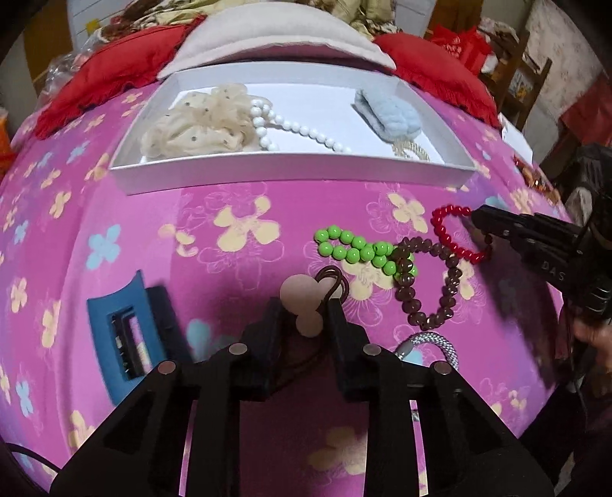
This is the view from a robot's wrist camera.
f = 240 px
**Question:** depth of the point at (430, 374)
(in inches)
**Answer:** 2.5 in

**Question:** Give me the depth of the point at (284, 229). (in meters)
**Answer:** 0.159 m

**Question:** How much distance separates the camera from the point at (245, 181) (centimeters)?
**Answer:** 17.3 cm

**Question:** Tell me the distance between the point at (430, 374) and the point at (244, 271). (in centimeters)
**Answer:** 11.5 cm

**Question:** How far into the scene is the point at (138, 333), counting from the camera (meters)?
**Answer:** 0.112 m

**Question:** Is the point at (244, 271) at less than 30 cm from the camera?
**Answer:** Yes

